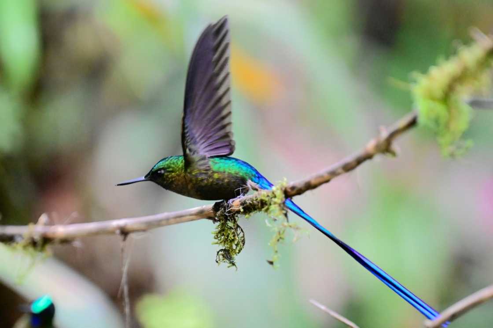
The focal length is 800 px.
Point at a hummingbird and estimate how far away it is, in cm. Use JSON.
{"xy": [218, 147], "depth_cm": 38.5}
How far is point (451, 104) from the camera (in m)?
0.308
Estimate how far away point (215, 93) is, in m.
0.369
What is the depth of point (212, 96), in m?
0.370
